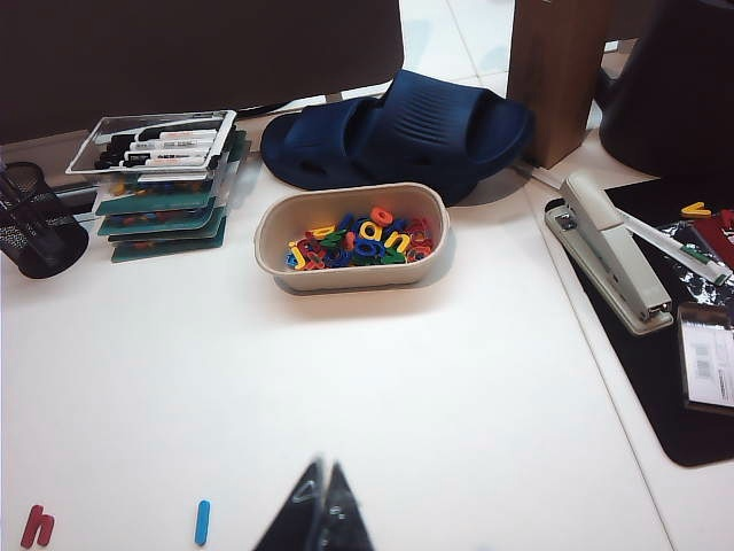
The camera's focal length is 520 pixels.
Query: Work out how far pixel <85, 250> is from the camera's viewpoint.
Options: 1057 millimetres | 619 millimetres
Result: 619 millimetres
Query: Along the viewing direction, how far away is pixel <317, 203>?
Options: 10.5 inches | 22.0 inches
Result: 22.0 inches
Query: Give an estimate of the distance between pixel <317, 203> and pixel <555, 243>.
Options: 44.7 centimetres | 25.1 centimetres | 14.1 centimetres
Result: 25.1 centimetres
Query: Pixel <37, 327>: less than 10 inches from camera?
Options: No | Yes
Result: No
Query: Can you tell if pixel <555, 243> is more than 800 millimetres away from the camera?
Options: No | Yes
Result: No
